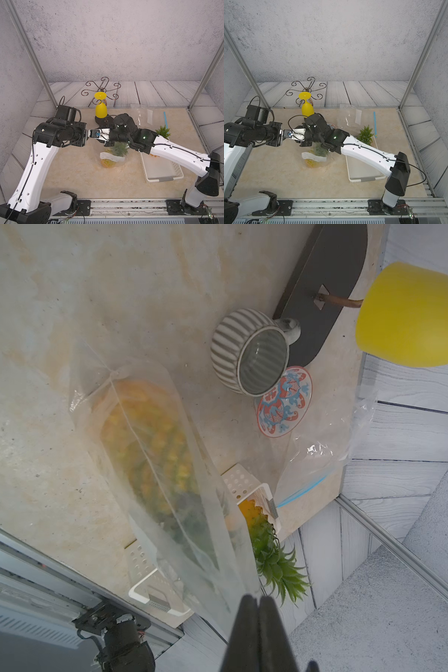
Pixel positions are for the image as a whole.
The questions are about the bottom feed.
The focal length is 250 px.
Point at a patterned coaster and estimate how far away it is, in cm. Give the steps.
Pixel: (284, 399)
Edge pixels: (261, 431), (310, 376)
Size in the image = sqrt((310 - 261)^2 + (431 - 376)^2) = 74 px
Physical size: about 12.3 cm
Distance from the camera = focal length * physical size / size in the image = 250 * 12.3 / 74 = 41.6 cm
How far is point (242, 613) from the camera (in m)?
0.08
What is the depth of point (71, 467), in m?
0.33
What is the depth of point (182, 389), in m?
0.36
